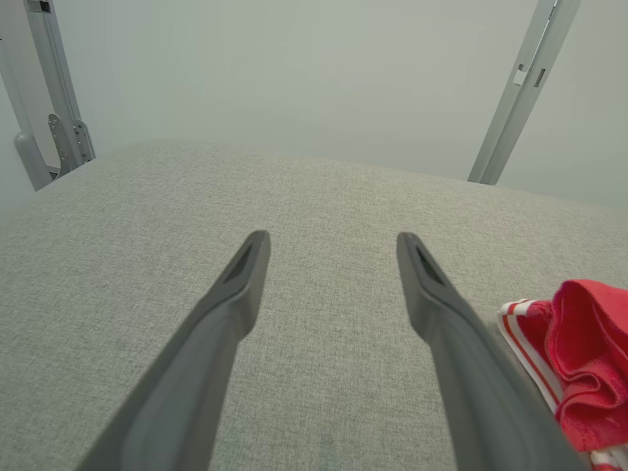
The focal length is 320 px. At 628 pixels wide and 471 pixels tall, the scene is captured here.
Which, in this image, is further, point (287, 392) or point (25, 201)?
point (25, 201)

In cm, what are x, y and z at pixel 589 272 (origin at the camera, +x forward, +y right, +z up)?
(28.3, 25.4, -3.4)

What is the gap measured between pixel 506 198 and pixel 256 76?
0.544 metres

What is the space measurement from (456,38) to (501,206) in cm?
39.8

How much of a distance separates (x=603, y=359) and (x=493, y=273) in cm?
11.6

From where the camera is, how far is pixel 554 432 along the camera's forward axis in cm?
5.0

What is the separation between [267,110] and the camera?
2.327 feet

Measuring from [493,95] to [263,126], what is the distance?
49.7cm

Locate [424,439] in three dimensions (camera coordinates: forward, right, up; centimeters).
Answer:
(17.1, 6.0, -11.1)

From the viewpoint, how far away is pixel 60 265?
0.789 feet

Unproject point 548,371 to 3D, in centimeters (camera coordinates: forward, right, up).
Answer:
(19.1, 14.4, -8.4)

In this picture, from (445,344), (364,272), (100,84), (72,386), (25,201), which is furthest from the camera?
(100,84)

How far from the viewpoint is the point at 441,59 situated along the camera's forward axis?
1.981ft

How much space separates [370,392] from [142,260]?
0.192 m

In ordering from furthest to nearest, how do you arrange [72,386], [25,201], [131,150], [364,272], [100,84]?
[100,84]
[131,150]
[25,201]
[364,272]
[72,386]

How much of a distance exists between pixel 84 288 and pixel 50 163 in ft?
2.449

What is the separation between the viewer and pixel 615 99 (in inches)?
23.34

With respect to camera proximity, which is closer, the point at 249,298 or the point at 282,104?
the point at 249,298

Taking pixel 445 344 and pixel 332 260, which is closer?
pixel 445 344

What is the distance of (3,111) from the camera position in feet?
1.995

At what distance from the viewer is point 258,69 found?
0.662 meters

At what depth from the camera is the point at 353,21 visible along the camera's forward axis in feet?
1.928

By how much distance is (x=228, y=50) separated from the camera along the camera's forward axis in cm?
64.7
